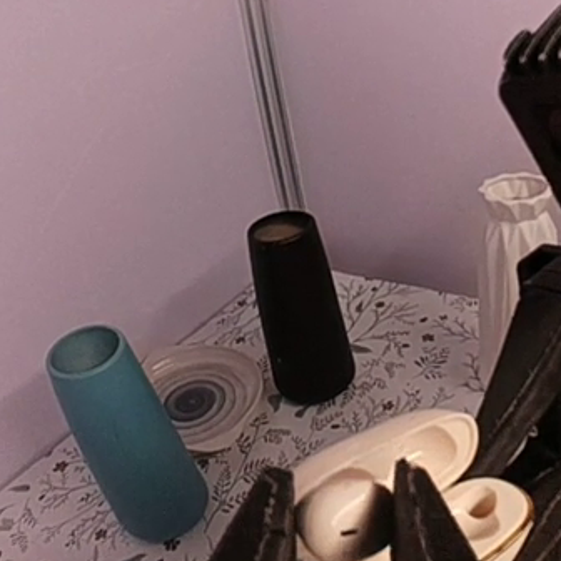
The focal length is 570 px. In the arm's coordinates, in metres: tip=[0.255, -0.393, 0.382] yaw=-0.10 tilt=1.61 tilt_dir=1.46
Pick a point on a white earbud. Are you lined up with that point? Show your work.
White earbud: at (351, 523)
Where the gripper would land if lowered vertically: (344, 489)
Offset right in the image ≈ 0.002 m
Offset up in the image ≈ -0.006 m
Image right, in the arm's axes = (cos(yaw), sin(yaw)) = (cos(-0.10), sin(-0.10)) = (0.995, -0.100)
Image up, in the arm's axes = (-sin(yaw), cos(yaw)) = (0.100, 0.995)
Move = offset right * image right + offset up * image up = 0.002 * (0.995, -0.100) + (-0.006) * (0.100, 0.995) = (0.001, -0.006) m
Target = tip + move = (0.255, -0.393) + (0.001, -0.006) = (0.256, -0.399) m
Length of the move = sqrt(0.001^2 + (-0.006)^2) = 0.006 m
Lined up (within 0.02 m)? 0.006 < 0.02, so yes
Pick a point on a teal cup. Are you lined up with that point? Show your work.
Teal cup: at (127, 434)
Where the gripper would land if lowered vertically: (344, 489)
Offset right in the image ≈ -0.204 m
Offset up in the image ≈ 0.239 m
Image right, in the arm's axes = (cos(yaw), sin(yaw)) = (cos(-0.10), sin(-0.10)) = (0.995, -0.100)
Image up, in the arm's axes = (-sin(yaw), cos(yaw)) = (0.100, 0.995)
Move = offset right * image right + offset up * image up = -0.204 * (0.995, -0.100) + 0.239 * (0.100, 0.995) = (-0.179, 0.258) m
Target = tip + move = (0.255, -0.393) + (-0.179, 0.258) = (0.076, -0.135) m
Length of the move = sqrt((-0.179)^2 + 0.258^2) = 0.314 m
Lined up (within 0.02 m)? 0.314 >= 0.02, so no
